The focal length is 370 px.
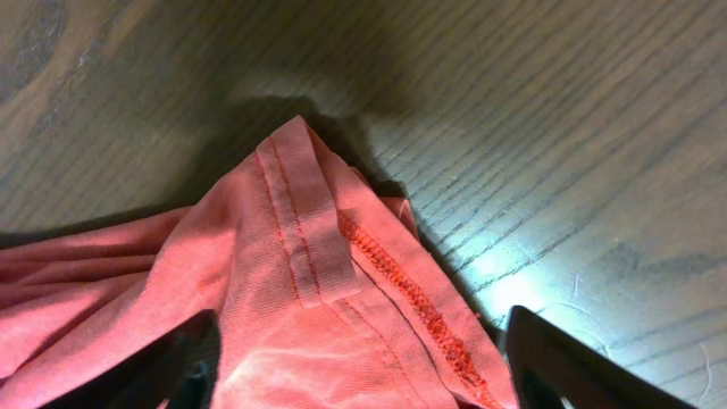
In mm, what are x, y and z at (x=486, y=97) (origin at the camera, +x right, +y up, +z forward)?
(45, 38, 131)

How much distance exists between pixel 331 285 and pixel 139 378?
0.179ft

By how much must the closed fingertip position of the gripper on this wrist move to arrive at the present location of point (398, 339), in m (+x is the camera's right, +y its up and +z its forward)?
(0.015, -0.018, 0.047)

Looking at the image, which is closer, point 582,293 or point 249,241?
point 249,241

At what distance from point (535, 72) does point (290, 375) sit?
157mm

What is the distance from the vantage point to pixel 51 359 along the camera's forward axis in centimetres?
13.6

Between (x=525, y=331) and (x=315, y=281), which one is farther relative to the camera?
(x=315, y=281)

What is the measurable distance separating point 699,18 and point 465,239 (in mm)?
106

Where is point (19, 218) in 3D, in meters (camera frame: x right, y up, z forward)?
(-0.144, -0.007, 0.154)

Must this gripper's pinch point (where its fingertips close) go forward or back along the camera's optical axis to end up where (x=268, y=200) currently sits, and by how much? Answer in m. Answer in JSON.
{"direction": "forward", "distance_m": 0.018}

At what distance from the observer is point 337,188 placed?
11.9 cm

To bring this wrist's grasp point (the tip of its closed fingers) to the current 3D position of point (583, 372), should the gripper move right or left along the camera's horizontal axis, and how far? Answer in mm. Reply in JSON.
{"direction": "right", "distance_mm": 39}

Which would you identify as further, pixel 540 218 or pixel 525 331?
pixel 540 218

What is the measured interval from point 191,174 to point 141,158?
2.0 centimetres

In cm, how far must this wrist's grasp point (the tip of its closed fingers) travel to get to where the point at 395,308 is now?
4.6

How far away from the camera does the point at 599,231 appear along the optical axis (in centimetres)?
14.7

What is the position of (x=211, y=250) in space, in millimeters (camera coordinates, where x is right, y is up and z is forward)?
(-48, -15, 120)

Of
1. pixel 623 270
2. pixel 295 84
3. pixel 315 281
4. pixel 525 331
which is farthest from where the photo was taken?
pixel 623 270

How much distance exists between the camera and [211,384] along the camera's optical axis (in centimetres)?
8.9

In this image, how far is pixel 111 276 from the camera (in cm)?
15.3

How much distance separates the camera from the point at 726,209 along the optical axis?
0.465ft

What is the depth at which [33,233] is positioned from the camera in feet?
0.514

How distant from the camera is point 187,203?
149mm

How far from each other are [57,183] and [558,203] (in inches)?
7.91

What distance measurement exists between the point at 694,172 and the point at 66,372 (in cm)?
24.5

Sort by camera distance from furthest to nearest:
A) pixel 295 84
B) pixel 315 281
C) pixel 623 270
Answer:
pixel 623 270, pixel 295 84, pixel 315 281

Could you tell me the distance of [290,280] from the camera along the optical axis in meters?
0.109
